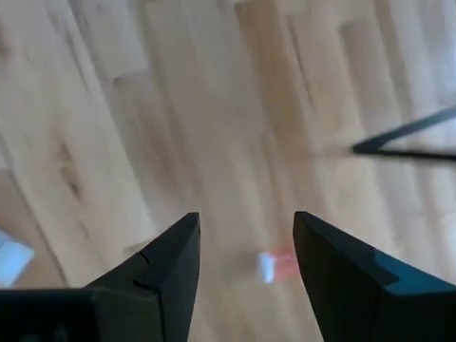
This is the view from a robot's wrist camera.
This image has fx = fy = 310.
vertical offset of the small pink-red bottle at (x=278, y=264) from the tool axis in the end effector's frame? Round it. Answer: I'd say 14 centimeters down.
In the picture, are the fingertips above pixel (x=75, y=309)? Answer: Yes.
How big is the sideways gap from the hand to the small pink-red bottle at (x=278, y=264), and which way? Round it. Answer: It comes to 4 centimeters right.
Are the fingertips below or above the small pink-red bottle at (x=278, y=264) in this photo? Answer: The fingertips appear above the small pink-red bottle at (x=278, y=264) in the photo.
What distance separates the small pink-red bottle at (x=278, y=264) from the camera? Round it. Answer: Roughly 31 centimeters.
